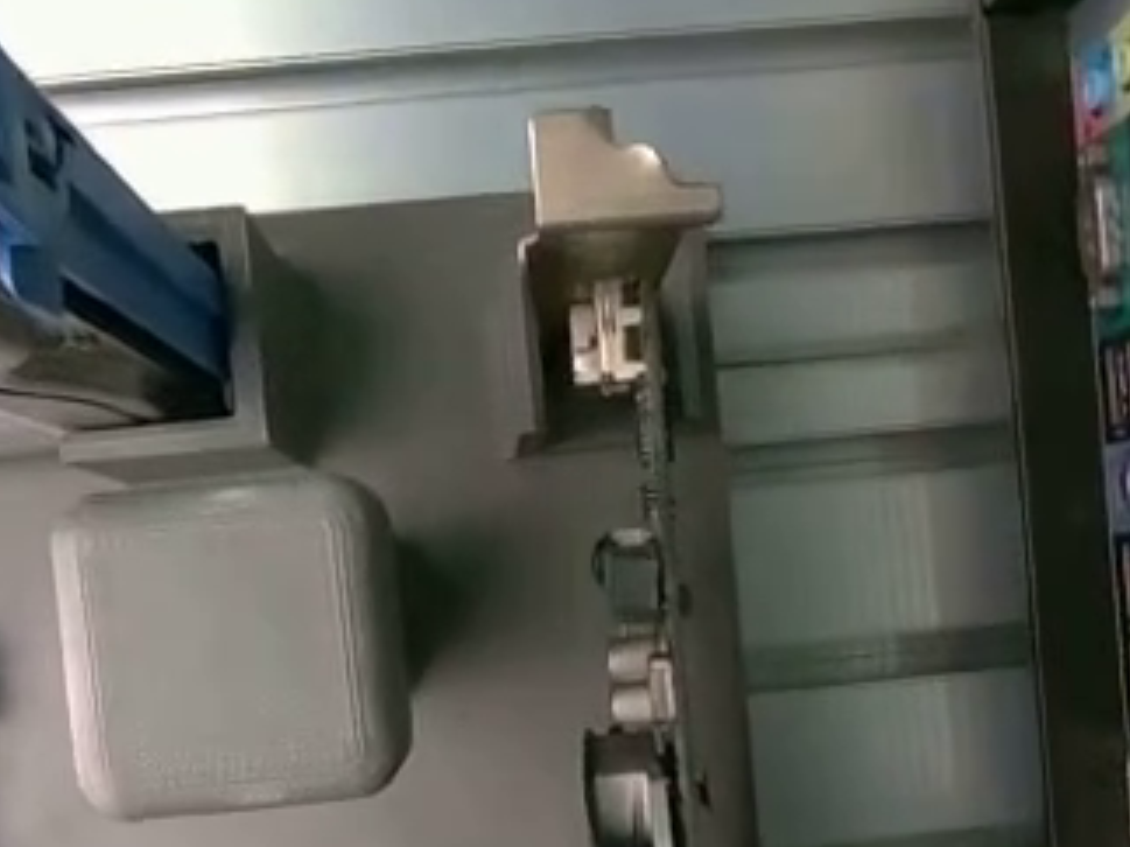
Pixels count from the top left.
- Would pulling the grey square block at column 225, row 642 toward the blue caddy mean dragging it to the left in the image?
- yes
- To start with the rightmost of the two items in the image, which should the arm pick up, the grey square block at column 225, row 642 or the silver end bracket?
- the silver end bracket
- Should a gripper that must stay clear of the blue caddy avoid moving right from the silver end bracket, as seen by the camera?
- no
- Which has less clearance from the photo's bottom edge, the grey square block at column 225, row 642 or the silver end bracket?
- the grey square block
